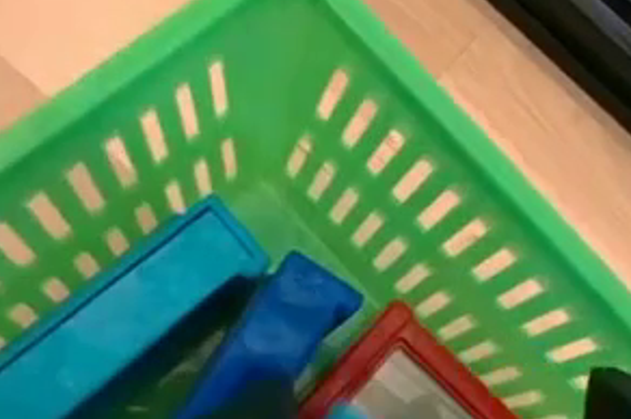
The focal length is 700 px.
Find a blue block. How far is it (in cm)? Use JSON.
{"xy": [7, 404], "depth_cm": 10.6}
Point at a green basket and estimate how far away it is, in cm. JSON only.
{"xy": [266, 104], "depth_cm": 12.6}
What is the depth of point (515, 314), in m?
0.13
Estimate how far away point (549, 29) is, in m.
0.18
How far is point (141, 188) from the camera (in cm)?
11.9
